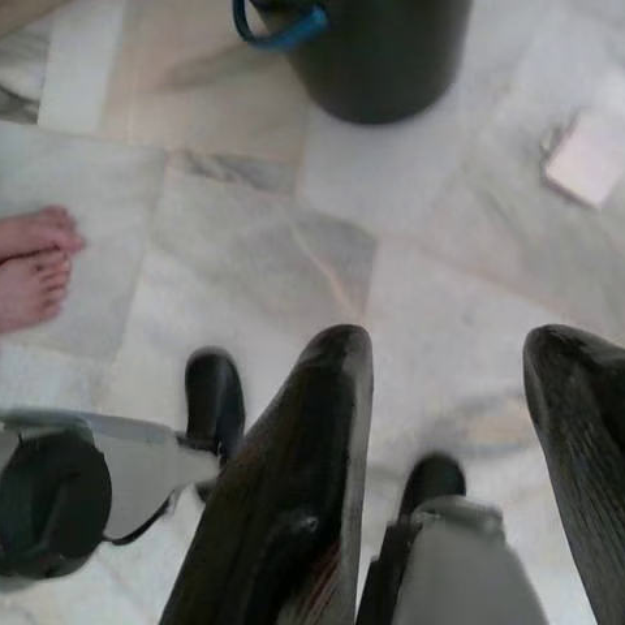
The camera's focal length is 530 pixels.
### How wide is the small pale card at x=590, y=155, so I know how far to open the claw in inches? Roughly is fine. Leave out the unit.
4

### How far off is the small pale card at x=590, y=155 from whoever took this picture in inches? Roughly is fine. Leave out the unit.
28

